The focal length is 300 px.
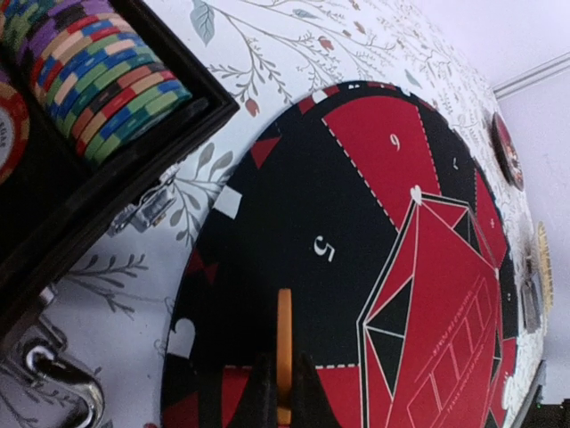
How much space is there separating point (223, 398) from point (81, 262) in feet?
0.242

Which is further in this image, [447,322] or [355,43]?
[355,43]

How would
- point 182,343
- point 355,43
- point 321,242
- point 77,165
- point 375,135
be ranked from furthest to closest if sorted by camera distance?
point 355,43
point 375,135
point 321,242
point 182,343
point 77,165

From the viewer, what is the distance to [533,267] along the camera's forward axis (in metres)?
0.419

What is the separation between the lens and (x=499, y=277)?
1.003 feet

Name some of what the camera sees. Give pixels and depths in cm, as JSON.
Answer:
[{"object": "orange disc", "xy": [283, 343], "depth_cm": 8.4}]

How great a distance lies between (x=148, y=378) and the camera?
0.091 metres

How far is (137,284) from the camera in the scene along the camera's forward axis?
98mm

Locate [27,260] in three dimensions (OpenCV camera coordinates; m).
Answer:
(-0.061, 0.012, 0.054)

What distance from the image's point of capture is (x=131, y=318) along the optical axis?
0.307 feet

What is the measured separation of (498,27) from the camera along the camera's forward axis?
1.401 ft

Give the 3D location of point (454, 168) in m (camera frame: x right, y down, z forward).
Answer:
(0.178, -0.042, 0.278)

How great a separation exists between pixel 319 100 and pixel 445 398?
0.245m

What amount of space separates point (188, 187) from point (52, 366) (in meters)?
0.083

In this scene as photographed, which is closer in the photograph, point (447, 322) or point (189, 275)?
point (189, 275)

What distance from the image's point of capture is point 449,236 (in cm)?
23.5

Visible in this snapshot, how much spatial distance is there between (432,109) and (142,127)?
0.979ft

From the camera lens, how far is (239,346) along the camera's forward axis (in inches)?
4.43
